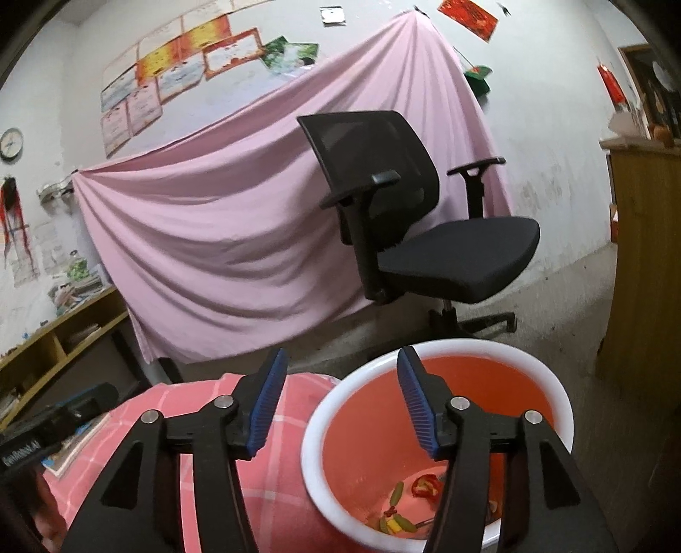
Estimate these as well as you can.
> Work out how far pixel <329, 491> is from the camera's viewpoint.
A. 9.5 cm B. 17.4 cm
B
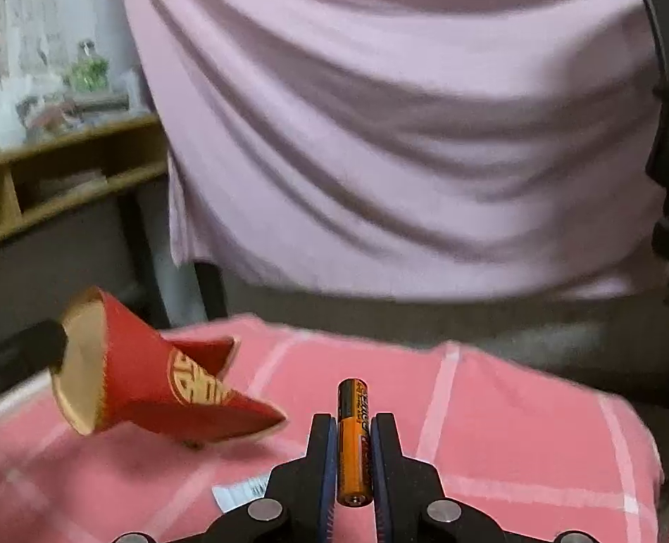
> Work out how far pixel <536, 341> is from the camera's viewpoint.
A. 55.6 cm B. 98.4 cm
B
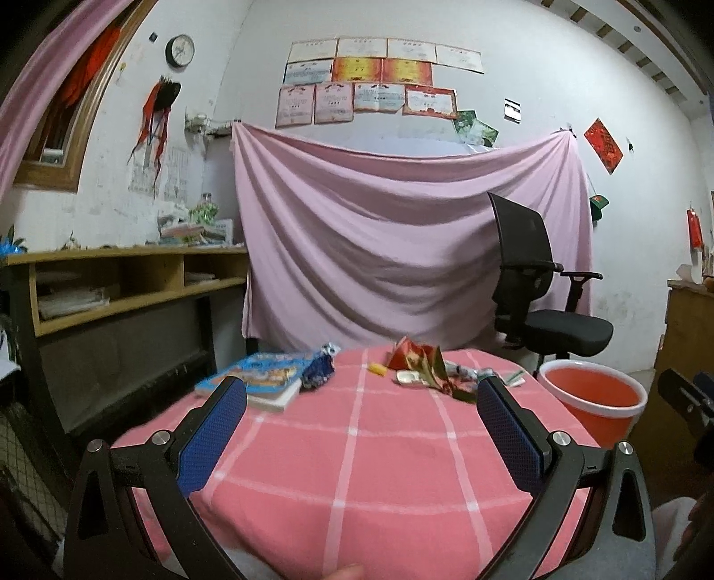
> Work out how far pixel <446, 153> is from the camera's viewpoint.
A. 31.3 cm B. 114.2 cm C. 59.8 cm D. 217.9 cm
B
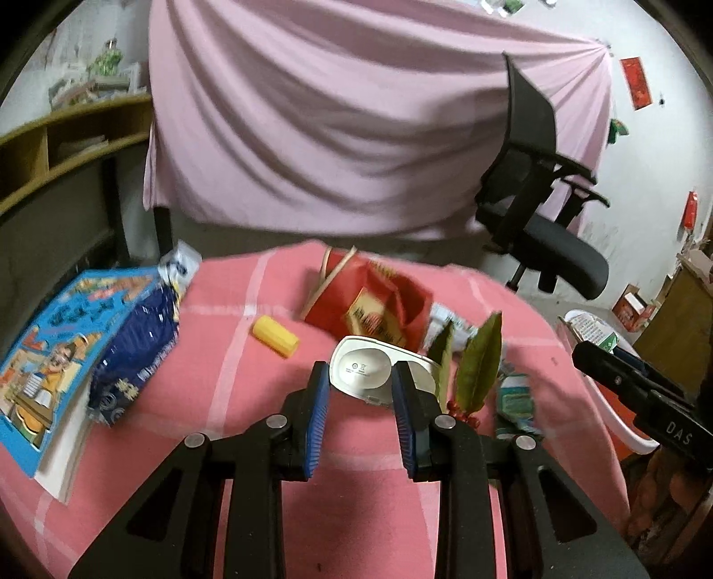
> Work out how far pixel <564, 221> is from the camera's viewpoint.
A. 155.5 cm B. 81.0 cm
B
